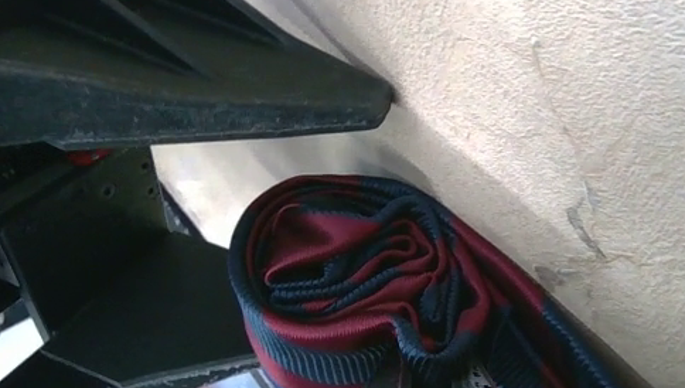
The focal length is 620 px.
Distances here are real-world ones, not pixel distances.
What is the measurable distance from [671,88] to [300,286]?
89 millimetres

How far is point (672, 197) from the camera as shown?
0.087 m

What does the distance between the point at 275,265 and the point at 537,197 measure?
6.2 centimetres

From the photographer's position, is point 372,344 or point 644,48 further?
point 372,344

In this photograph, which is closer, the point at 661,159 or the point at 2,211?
the point at 661,159

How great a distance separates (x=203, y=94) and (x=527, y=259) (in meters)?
0.074

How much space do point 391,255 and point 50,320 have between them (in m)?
0.106

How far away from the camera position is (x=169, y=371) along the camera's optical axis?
0.565 feet

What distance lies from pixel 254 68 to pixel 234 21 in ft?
0.059

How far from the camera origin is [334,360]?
13.1 centimetres

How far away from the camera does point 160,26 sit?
14.7cm

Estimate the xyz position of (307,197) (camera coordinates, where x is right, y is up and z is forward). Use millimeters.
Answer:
(-8, -1, 156)

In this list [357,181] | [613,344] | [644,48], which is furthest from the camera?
[357,181]

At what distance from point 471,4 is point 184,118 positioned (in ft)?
0.195

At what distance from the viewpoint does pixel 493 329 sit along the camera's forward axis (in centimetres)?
12.6

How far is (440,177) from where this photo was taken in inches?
5.57

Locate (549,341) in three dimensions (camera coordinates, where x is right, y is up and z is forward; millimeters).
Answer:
(43, -31, 122)

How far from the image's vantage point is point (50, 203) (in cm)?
17.5

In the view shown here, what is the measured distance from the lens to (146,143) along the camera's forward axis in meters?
0.128

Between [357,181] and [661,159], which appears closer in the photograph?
[661,159]

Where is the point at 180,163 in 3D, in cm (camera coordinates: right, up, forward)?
(-9.1, 1.7, 37.5)

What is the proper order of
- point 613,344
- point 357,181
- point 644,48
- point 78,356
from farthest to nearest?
point 78,356 > point 357,181 > point 613,344 > point 644,48

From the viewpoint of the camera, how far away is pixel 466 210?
5.49 inches
